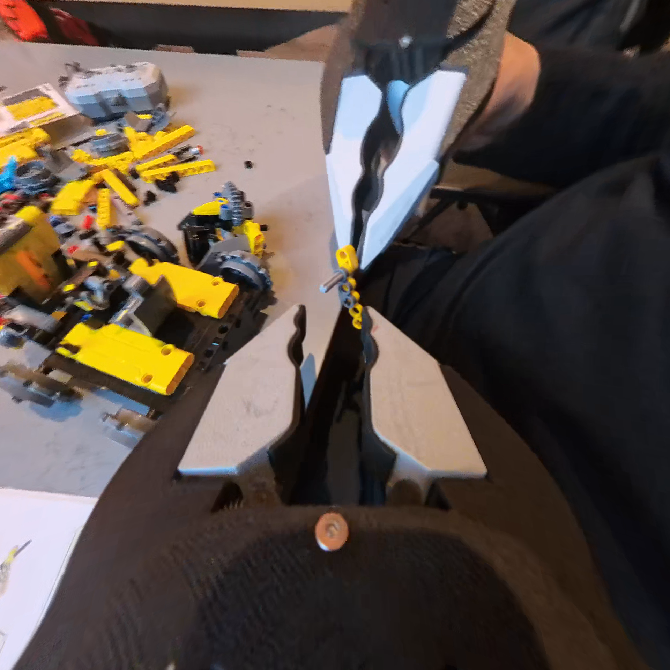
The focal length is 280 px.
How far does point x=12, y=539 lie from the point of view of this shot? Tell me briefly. It's 144 millimetres away.
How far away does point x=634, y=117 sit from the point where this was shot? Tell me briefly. Around 217 millimetres.
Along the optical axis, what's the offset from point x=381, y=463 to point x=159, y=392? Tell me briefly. It's 82 millimetres deeper.
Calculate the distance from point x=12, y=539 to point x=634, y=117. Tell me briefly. About 488 millimetres, straight-line.
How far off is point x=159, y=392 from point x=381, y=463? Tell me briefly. My estimate is 136 millimetres.
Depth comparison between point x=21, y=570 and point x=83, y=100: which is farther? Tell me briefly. It's point x=83, y=100.
